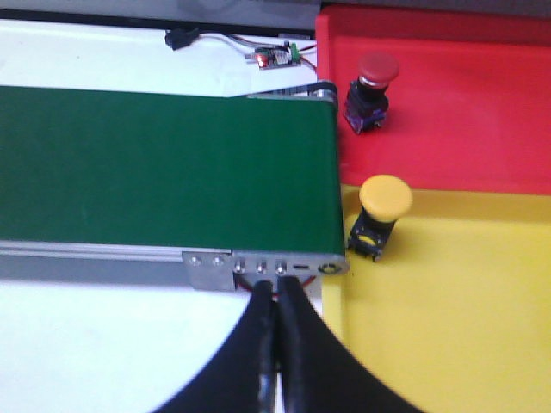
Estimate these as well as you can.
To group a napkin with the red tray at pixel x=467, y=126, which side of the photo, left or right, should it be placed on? right
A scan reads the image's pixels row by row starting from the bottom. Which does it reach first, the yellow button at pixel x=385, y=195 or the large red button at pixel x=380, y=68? the yellow button
